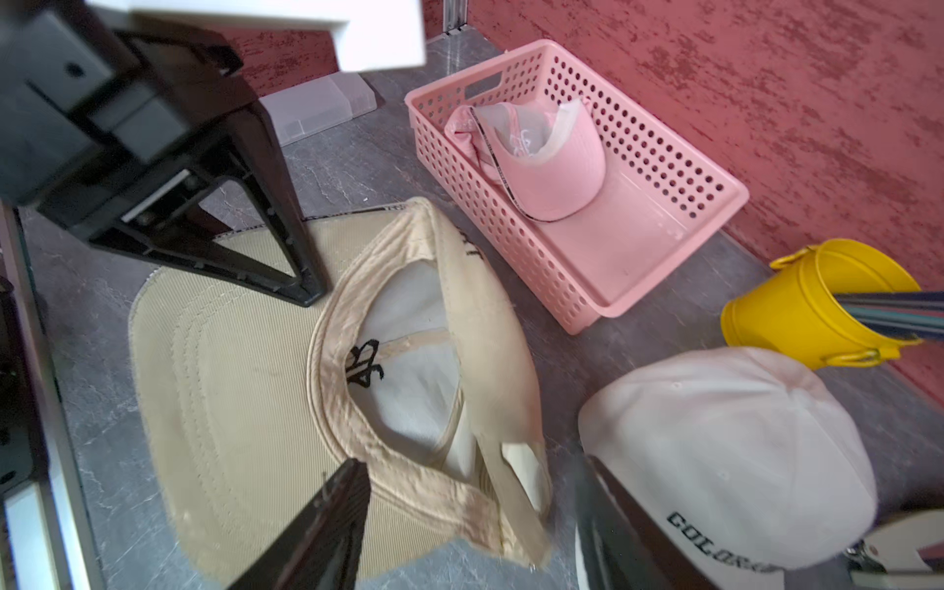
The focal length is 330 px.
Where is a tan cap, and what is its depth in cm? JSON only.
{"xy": [250, 412], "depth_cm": 17.1}
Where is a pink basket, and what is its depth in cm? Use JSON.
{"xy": [591, 261], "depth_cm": 41.3}
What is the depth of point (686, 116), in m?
0.45
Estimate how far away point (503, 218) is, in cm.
35.5
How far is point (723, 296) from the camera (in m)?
0.41
